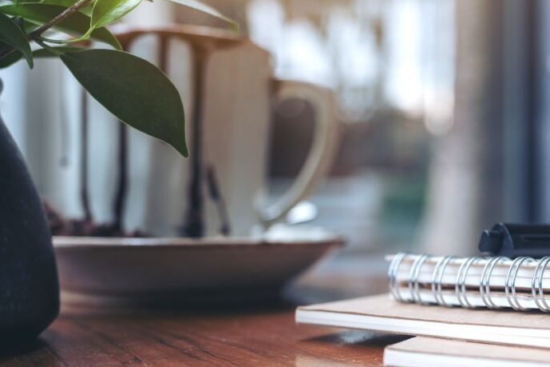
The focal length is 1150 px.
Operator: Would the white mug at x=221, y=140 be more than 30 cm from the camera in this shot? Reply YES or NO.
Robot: YES
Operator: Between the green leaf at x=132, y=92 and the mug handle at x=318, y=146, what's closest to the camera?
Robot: green leaf
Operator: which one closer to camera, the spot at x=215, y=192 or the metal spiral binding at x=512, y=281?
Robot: metal spiral binding at x=512, y=281
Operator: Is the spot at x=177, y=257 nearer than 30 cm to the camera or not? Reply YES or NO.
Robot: NO
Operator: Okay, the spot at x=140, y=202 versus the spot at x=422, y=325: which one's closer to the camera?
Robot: spot at x=422, y=325
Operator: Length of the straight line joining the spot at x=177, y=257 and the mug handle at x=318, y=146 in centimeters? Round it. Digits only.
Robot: 16
